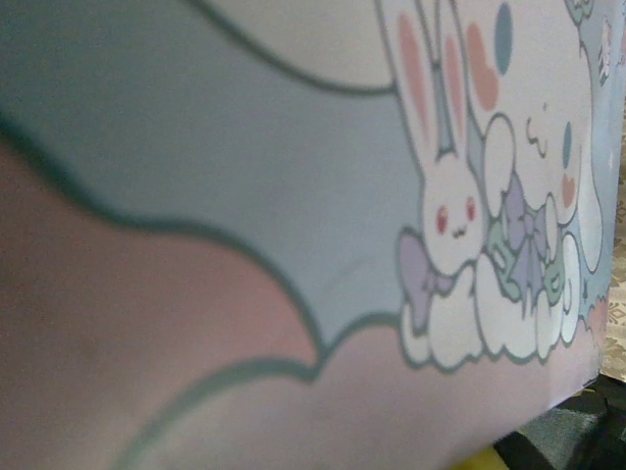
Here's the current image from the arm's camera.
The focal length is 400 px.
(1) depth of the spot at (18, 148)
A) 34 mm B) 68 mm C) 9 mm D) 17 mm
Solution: A) 34 mm
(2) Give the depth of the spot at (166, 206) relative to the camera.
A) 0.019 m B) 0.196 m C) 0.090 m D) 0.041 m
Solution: D) 0.041 m
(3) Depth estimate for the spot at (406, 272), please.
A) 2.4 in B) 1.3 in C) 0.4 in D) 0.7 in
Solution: A) 2.4 in
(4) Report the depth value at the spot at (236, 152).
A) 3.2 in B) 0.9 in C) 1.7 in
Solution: C) 1.7 in
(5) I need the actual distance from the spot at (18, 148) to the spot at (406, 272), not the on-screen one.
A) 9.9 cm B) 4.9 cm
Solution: B) 4.9 cm
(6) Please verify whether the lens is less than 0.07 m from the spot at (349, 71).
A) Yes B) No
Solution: A) Yes
